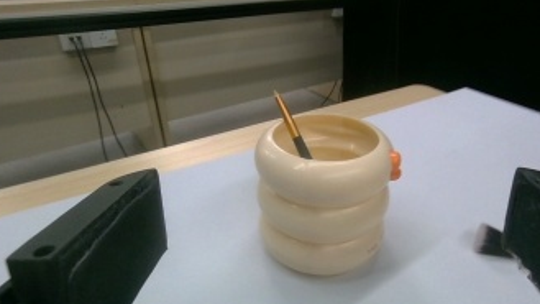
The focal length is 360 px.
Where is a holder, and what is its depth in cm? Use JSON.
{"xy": [324, 193], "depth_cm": 22.7}
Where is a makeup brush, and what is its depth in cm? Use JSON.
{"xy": [489, 239], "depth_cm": 28.7}
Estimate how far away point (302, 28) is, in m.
1.723
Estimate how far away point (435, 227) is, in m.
0.321
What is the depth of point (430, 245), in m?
0.301
